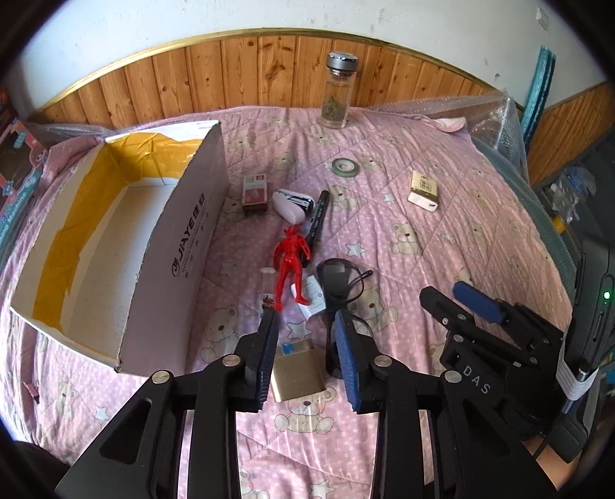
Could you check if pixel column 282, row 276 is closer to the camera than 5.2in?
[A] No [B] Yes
A
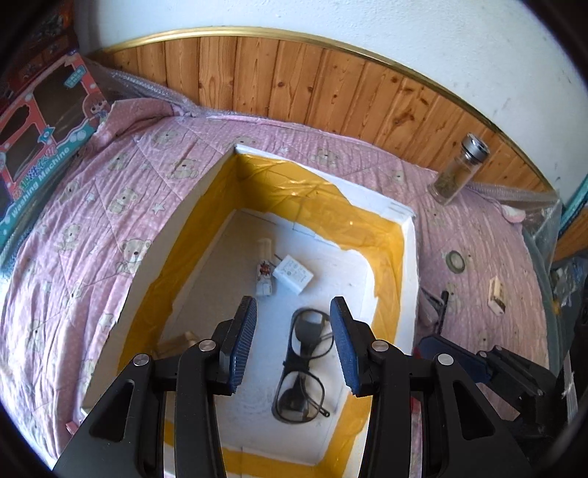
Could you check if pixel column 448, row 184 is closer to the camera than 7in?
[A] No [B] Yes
A
